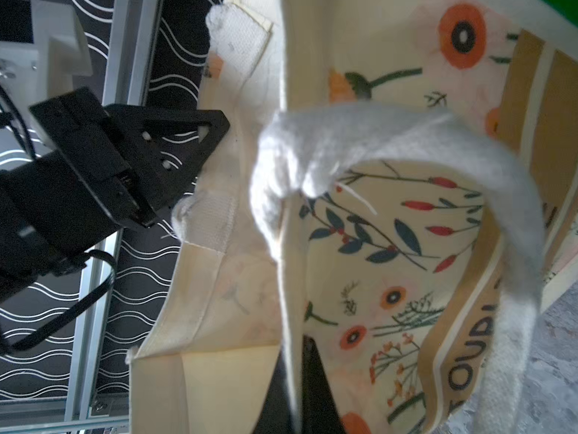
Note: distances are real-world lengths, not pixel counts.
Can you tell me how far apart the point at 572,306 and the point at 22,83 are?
435 mm

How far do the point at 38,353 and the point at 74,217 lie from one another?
388 millimetres

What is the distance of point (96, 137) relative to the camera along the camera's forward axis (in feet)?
0.444

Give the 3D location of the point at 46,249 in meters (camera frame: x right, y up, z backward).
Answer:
(-0.131, -0.017, -0.140)

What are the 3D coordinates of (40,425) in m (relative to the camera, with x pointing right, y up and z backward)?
(-0.381, -0.300, -0.403)

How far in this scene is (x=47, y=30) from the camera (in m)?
0.151

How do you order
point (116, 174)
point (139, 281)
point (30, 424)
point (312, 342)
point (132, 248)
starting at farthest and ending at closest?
point (30, 424) > point (139, 281) > point (132, 248) > point (116, 174) > point (312, 342)

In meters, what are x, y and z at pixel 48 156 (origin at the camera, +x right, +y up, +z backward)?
(-0.137, 0.032, -0.146)

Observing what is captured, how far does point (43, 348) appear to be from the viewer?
1.247ft

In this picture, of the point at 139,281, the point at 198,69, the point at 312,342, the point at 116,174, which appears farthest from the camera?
the point at 139,281

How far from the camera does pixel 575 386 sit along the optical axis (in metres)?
0.200

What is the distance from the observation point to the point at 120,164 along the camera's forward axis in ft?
0.458

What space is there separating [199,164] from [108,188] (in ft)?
0.203

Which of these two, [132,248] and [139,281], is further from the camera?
[139,281]

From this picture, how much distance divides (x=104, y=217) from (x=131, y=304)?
287 mm

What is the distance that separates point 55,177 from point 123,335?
35.5 cm

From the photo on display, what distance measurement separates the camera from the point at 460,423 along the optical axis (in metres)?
0.264

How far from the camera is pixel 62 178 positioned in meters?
0.142

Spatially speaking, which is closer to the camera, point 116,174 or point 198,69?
point 116,174

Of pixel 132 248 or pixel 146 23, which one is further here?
pixel 132 248

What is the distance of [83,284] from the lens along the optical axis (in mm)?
320

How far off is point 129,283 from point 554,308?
1.596 ft

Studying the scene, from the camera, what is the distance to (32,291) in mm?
335
